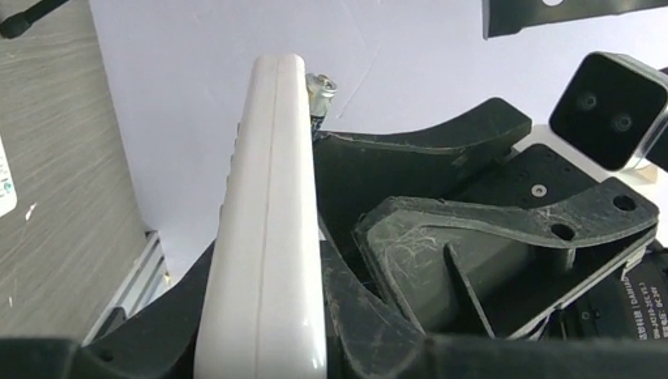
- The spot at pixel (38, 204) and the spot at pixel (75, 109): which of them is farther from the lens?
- The spot at pixel (75, 109).
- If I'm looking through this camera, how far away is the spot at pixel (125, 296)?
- 69.6cm.
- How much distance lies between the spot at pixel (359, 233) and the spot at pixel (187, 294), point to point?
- 7.1cm.
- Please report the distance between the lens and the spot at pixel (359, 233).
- 16.0cm.
